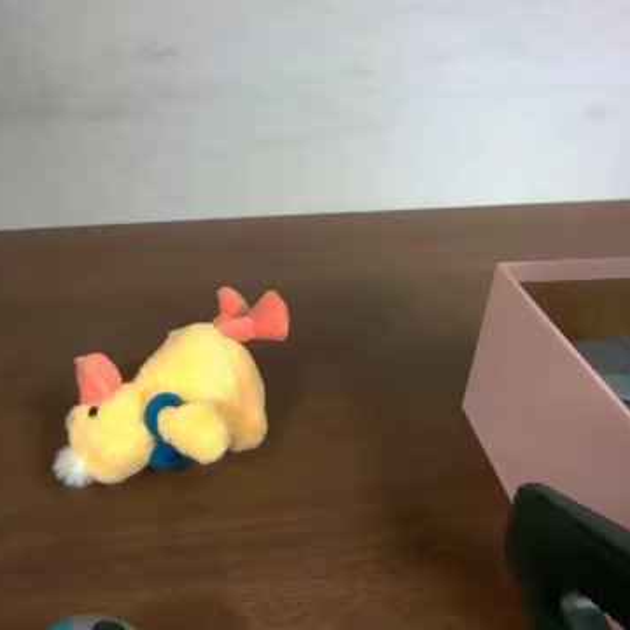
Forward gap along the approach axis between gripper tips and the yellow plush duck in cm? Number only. 17.3
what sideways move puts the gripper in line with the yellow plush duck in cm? 4.5 left
